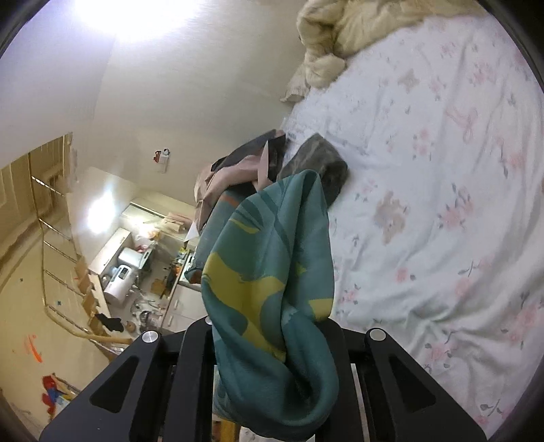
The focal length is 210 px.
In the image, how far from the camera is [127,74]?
3.636 ft

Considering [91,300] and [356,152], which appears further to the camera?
[91,300]

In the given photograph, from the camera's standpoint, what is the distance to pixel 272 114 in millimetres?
1401

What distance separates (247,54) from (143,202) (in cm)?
292.0

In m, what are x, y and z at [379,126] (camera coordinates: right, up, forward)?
(0.217, 0.186, 0.316)

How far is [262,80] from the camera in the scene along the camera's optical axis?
4.096 feet

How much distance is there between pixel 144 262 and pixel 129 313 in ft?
2.674

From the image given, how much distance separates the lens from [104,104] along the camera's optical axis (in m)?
1.215

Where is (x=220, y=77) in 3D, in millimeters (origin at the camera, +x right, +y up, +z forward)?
(-315, 1089, 1233)

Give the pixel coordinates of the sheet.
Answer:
(442,170)

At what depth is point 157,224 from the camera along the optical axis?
295.5cm

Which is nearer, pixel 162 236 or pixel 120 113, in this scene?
pixel 120 113

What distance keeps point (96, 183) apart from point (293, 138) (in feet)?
8.622

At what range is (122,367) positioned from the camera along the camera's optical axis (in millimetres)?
46

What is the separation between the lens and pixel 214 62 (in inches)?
45.70

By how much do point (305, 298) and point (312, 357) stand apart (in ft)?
0.082

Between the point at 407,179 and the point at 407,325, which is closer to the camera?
the point at 407,325

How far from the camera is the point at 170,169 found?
5.410ft
